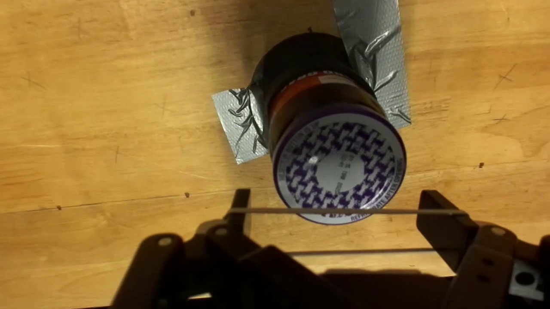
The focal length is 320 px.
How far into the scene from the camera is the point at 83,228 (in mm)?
333

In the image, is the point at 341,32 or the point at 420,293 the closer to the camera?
the point at 420,293

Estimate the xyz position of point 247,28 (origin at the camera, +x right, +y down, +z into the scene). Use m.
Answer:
(-0.022, -0.100, 0.246)

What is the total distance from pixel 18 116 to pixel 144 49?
0.439ft

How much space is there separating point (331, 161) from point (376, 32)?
146 mm

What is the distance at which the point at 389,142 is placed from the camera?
0.483 ft

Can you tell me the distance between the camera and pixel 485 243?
10.7 centimetres

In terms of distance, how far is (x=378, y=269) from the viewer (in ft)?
1.200

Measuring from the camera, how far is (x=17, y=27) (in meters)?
0.244

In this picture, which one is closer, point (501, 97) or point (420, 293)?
point (420, 293)

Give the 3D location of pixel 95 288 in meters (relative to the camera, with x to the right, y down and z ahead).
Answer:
(-0.211, 0.155, 0.370)

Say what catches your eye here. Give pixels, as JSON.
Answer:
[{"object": "thin rubber band", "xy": [266, 210]}]

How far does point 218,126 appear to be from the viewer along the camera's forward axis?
0.283m

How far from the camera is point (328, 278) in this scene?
0.094 meters

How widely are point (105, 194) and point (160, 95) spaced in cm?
12.3

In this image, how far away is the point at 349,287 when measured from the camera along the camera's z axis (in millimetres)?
89

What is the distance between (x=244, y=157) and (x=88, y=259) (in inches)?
8.58

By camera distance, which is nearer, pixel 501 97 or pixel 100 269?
pixel 501 97
